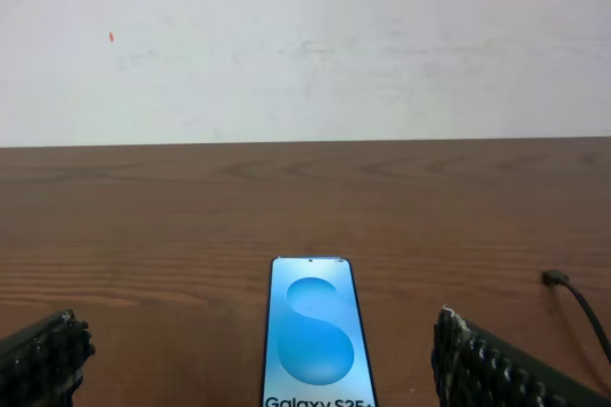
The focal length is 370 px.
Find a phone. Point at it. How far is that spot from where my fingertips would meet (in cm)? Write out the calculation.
Where the fingertips would meet: at (259, 335), depth ~ 9.5 cm
Phone: at (318, 370), depth ~ 25.4 cm
Ahead = object depth - fingertip depth = 25.4 - 9.5 = 15.9 cm
Right of the fingertips ~ 3.8 cm
Down from the fingertips ~ 8.0 cm
Straight-line distance = sqrt(ahead**2 + right**2 + down**2) = sqrt(15.9**2 + 3.8**2 + 8.0**2) = 18.2 cm
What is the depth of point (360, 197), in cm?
46.2
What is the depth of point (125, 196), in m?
0.471
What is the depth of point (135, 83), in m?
0.554
